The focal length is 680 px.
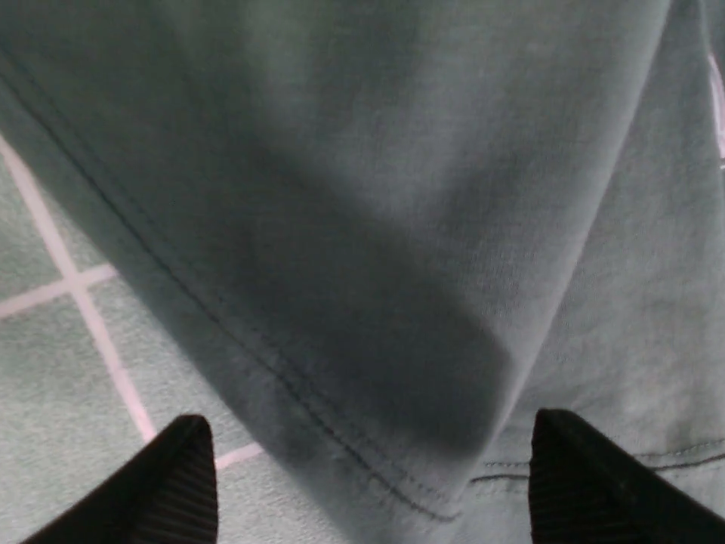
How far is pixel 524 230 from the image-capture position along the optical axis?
0.14 metres

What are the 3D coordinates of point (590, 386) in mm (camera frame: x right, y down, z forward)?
(55, 28, 166)

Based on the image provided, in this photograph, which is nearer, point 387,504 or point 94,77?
point 94,77

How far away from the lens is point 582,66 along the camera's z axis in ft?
0.45

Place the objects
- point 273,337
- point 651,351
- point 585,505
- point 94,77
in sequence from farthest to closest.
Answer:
point 651,351 > point 273,337 > point 94,77 > point 585,505

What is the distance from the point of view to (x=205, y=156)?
126 mm

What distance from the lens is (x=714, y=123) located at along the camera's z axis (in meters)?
0.15

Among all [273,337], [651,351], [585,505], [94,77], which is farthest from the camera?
[651,351]

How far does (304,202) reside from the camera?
13.4cm

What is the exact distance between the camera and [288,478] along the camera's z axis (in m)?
0.15

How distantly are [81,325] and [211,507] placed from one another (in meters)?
0.05

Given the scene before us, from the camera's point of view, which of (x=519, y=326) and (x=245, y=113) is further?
(x=519, y=326)

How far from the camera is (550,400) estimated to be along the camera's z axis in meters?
0.17

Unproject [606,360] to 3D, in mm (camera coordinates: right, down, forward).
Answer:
(58, 21, 165)

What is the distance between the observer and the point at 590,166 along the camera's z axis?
144 mm

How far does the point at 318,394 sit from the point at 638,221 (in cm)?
8.2

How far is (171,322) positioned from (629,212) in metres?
0.10

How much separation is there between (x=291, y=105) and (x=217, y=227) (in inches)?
1.06

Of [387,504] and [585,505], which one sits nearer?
[585,505]

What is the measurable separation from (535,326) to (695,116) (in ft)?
0.19

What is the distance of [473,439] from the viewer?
156 mm

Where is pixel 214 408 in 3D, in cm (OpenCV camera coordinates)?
(-3.1, 2.9, 14.4)

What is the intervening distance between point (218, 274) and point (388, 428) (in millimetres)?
51
